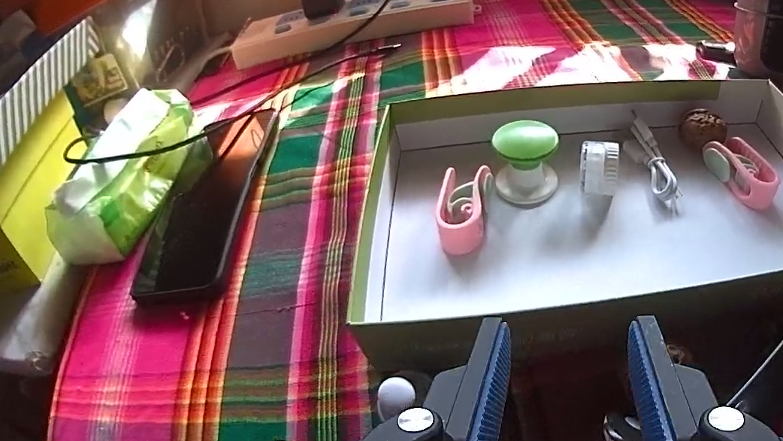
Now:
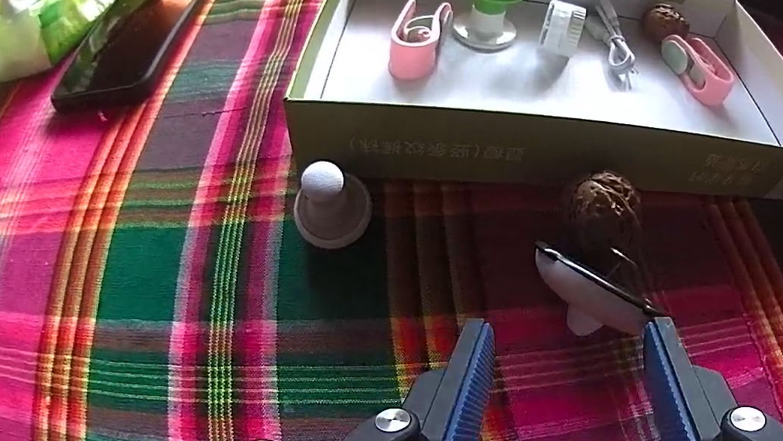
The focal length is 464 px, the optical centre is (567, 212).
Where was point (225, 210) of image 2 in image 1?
[316, 405]
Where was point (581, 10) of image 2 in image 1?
[614, 147]
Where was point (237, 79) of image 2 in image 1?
[302, 271]
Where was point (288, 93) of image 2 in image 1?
[350, 317]
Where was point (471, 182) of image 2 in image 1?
[534, 356]
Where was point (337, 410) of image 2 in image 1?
out of view
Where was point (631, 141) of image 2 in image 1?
[674, 301]
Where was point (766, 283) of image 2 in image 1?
out of view
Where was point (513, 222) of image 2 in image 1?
[577, 389]
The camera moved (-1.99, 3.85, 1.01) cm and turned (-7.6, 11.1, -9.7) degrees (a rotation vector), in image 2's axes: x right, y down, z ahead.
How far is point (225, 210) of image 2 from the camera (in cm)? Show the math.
In image 1: (316, 405)
Lens distortion: too large to triangulate
Depth ~ 13.0 cm
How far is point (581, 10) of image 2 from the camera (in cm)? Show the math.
In image 1: (614, 147)
Lens distortion: too large to triangulate
Depth ~ 21.2 cm
